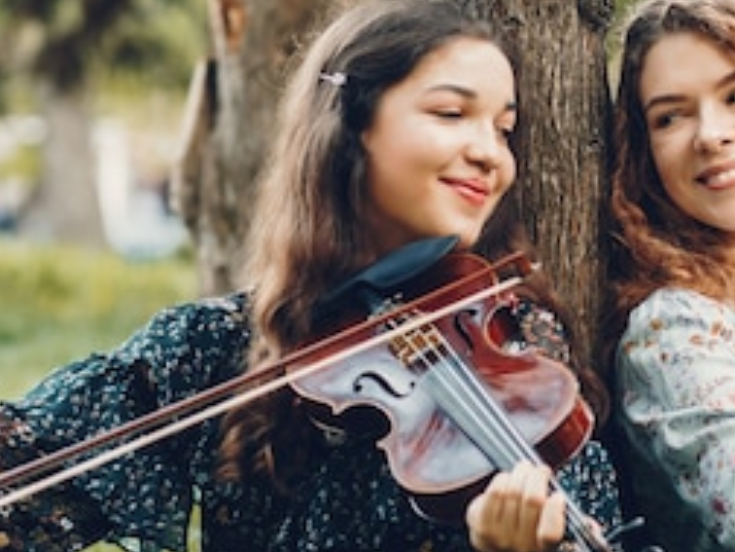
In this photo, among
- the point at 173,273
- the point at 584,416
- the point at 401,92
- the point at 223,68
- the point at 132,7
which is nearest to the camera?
the point at 584,416

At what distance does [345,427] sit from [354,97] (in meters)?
0.53

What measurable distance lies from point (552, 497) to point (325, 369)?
38 cm

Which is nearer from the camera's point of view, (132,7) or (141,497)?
(141,497)

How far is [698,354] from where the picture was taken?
2446 mm

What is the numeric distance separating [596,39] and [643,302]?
1.53 feet

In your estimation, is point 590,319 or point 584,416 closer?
point 584,416

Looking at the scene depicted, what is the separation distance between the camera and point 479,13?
2.75 metres

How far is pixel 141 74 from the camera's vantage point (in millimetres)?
11716

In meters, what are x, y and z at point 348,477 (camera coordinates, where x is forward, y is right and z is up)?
(2.43, -0.02, -0.28)

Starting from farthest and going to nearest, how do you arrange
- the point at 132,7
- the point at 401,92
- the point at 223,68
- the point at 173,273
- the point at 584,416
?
1. the point at 173,273
2. the point at 132,7
3. the point at 223,68
4. the point at 401,92
5. the point at 584,416

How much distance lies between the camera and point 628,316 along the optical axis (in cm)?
263

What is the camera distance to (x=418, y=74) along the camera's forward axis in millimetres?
2498

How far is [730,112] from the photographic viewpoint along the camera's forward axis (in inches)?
104

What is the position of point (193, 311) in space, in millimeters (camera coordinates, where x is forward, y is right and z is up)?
(2589, -252, -51)

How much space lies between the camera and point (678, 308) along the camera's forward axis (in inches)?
99.0

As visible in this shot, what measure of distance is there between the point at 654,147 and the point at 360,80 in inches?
19.9

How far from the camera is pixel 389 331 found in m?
2.21

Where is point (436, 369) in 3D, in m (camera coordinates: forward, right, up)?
(2.16, 0.09, -0.12)

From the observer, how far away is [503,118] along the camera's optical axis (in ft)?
8.35

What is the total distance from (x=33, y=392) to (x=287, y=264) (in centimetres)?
40

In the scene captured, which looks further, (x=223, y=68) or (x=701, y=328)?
(x=223, y=68)

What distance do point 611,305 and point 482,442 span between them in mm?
702
